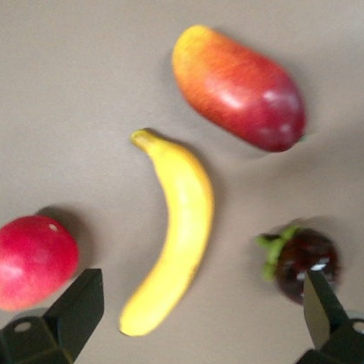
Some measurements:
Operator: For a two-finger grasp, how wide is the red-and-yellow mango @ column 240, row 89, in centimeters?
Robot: Probably around 6.2 centimeters.
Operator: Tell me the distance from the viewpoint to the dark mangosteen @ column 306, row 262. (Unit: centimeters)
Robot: 26.6 centimeters from the camera.
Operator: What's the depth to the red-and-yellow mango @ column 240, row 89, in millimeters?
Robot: That's 243 millimeters.
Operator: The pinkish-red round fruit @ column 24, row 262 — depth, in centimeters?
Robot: It's 27.0 centimeters away.
